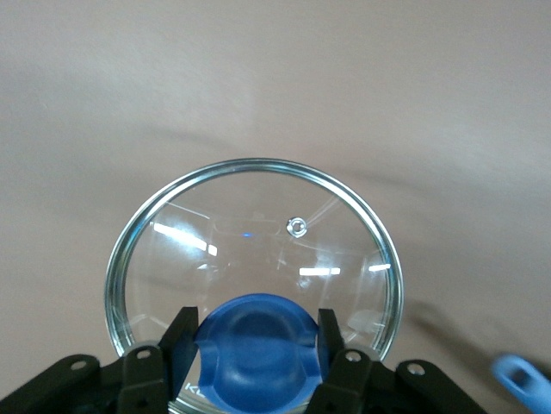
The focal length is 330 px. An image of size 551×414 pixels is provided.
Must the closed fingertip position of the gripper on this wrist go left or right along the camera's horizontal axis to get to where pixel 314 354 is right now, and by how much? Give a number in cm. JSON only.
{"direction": "right", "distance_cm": 2.7}

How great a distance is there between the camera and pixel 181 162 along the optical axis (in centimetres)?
36.3

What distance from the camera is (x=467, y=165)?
343 mm

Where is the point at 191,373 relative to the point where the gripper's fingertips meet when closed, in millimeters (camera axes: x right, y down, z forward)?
(-41, 33, 31)

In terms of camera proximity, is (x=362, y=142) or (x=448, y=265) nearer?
(x=362, y=142)

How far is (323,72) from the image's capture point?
332 mm

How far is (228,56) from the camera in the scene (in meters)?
0.334

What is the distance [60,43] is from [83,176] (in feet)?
0.452

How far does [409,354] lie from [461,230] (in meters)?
0.161

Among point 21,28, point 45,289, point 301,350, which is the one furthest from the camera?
point 45,289

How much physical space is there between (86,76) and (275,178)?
0.226 m

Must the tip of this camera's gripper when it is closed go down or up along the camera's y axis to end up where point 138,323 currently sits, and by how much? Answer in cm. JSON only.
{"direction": "down", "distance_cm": 3.5}

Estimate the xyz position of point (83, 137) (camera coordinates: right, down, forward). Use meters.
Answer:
(-0.214, -0.080, 0.363)

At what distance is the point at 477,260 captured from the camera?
0.366m

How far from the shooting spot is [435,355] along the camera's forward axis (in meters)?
0.397

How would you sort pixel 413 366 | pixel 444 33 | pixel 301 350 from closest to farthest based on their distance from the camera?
pixel 413 366, pixel 301 350, pixel 444 33

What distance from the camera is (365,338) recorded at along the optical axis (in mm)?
262

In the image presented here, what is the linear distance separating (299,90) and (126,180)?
8.37 inches

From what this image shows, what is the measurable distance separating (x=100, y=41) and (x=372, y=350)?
38.0 cm

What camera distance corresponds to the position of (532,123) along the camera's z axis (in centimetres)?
33.0

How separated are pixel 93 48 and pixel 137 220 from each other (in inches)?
10.20

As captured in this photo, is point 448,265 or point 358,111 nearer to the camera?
point 358,111

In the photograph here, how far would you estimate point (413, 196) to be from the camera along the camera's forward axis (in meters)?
0.354

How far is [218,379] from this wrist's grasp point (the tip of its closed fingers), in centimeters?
2.8

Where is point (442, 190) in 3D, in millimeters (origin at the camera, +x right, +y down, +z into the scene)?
(174, -22, 351)

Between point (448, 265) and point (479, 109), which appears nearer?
point (479, 109)

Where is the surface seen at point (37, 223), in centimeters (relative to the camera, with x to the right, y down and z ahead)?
(-28.5, 1.6, 39.1)
